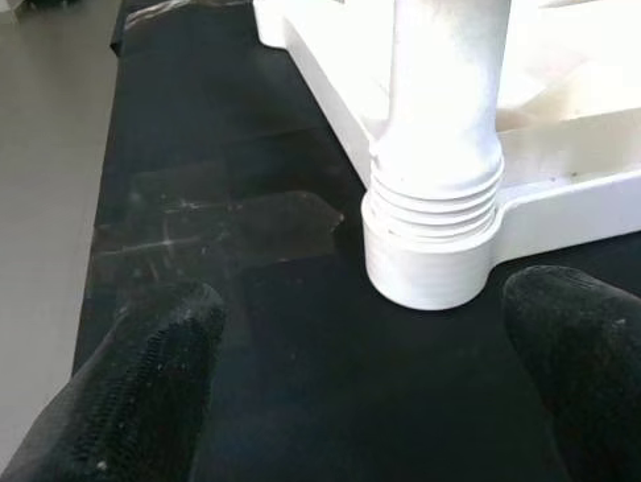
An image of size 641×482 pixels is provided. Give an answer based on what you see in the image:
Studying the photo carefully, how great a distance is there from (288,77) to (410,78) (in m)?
0.276

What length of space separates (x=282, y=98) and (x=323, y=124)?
56 millimetres

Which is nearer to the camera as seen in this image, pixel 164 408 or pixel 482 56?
pixel 164 408

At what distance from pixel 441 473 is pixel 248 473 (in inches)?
2.43

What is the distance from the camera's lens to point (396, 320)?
22.3 cm

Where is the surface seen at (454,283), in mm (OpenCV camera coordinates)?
(54, 17, 216)

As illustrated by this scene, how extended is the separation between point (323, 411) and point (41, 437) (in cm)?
14.0

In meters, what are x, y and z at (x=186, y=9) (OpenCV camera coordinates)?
(-0.149, -0.258, 0.603)

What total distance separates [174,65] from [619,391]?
1.528 feet

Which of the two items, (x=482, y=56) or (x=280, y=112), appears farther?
(x=280, y=112)

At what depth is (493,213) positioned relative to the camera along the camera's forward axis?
21.2 centimetres

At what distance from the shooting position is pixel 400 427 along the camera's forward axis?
7.30 inches

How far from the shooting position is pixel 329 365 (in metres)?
0.207

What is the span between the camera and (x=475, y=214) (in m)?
0.200

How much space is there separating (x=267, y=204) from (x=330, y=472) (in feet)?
0.517

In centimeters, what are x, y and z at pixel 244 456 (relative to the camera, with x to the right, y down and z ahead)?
(-2.5, 7.1, 18.1)

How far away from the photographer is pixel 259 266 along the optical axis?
0.256 m

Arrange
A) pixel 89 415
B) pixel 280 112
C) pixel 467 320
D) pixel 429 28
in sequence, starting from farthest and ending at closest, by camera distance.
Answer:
pixel 280 112
pixel 467 320
pixel 429 28
pixel 89 415

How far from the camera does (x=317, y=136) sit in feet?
1.157

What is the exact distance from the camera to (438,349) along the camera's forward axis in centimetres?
20.9

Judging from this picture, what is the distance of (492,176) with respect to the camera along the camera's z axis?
19.5cm

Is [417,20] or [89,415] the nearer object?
[89,415]

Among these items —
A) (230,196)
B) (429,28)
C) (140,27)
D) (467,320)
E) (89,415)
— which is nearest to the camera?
(89,415)
